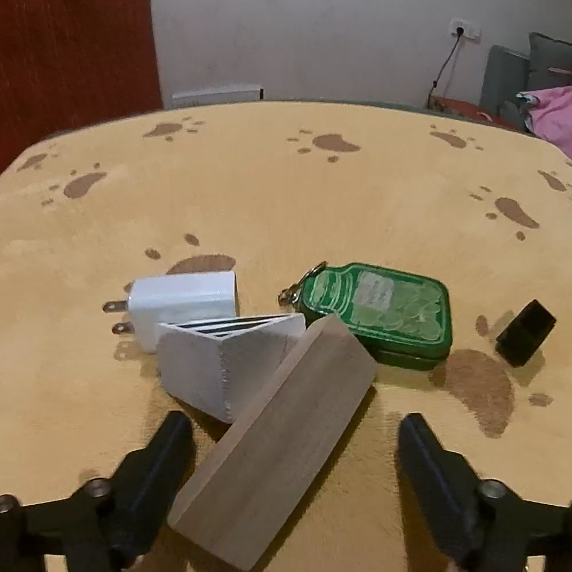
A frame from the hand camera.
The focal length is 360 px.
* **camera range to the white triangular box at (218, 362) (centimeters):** 10.9
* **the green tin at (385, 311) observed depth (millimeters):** 142
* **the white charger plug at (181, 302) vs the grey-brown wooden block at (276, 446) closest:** grey-brown wooden block
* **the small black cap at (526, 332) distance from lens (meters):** 0.136
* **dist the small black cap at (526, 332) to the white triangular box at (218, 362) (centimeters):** 13.1
